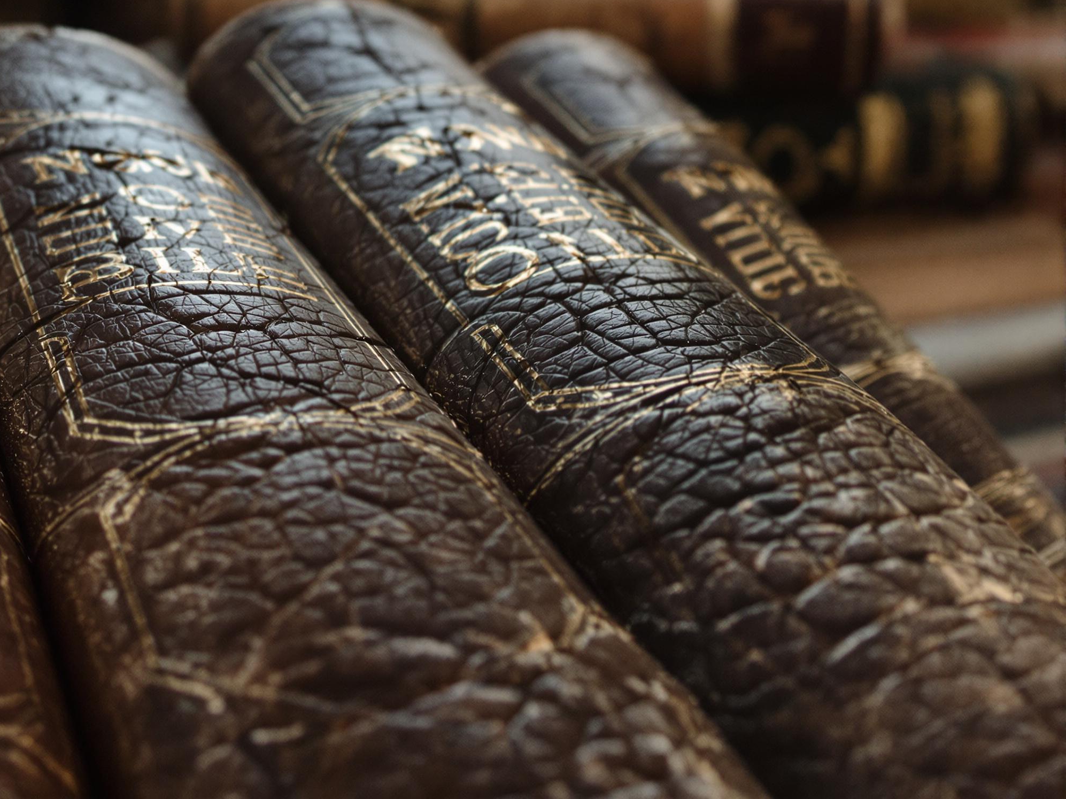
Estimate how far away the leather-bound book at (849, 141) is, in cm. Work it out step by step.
Edge pixels: (723, 135), (1038, 120)
True size ~ 6.3 cm
Size in the image = sqrt((1038 - 723)**2 + (135 - 120)**2) = 315 px
Focal length ~ 2400 px
Distance from the camera = focal length * true size / size in the image = 2400 * 6.3 / 315 = 48.0 cm
